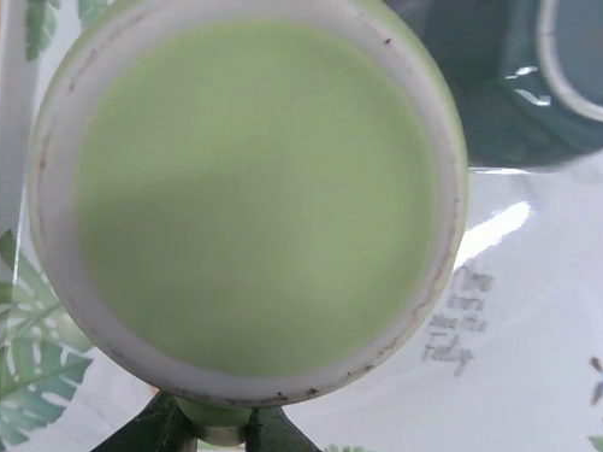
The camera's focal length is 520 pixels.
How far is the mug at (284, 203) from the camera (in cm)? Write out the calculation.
Physical span ≈ 6.2 cm
Edges: (31, 203), (465, 203)
Apparent span = 465 - 31 = 434 px
Depth = focal length * physical span / apparent span = 520 * 6.2 / 434 = 7.4 cm
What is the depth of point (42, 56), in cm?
21.6
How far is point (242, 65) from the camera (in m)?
0.068
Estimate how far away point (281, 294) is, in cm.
7.5
